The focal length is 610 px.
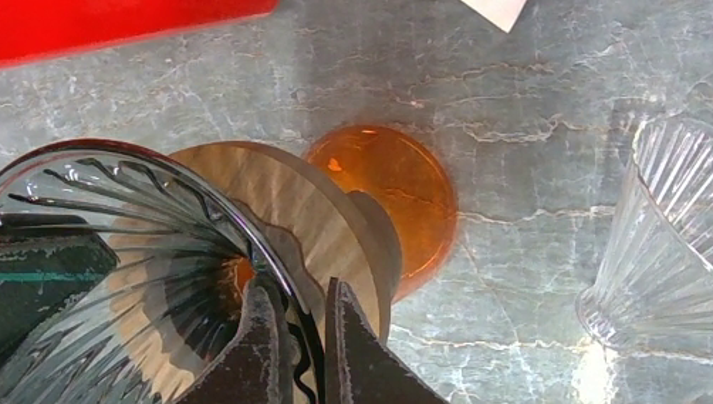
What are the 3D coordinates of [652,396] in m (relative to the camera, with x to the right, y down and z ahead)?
(0.142, 0.093, 0.298)

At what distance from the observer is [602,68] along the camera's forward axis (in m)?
0.269

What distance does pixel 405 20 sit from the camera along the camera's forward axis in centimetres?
29.1

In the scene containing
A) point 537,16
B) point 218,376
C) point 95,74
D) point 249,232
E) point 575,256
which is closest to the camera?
point 218,376

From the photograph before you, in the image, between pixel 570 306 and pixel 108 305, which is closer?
pixel 108 305

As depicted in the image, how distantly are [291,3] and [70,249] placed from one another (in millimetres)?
193

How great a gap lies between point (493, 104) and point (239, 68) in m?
0.133

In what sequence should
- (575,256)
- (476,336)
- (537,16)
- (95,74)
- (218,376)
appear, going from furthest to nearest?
(95,74), (476,336), (575,256), (537,16), (218,376)

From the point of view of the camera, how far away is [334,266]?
169 mm

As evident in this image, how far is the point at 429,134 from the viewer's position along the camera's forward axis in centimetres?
30.1

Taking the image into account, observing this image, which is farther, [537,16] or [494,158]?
[494,158]

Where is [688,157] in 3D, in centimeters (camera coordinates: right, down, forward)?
(14.0, -1.9, 26.6)

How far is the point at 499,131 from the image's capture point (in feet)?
0.951

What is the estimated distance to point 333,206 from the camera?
0.566 feet

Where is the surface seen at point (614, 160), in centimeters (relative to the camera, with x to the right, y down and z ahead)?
(11.3, -1.8, 27.7)

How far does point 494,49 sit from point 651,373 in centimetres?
17.0

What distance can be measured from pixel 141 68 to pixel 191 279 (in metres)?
0.205

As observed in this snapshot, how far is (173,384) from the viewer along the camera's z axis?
0.184m

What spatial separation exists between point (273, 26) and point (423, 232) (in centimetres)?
12.9

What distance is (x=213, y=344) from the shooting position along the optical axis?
0.616 ft

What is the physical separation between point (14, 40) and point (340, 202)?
9.2 cm

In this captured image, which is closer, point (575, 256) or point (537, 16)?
point (537, 16)

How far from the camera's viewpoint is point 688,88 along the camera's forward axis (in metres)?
0.261
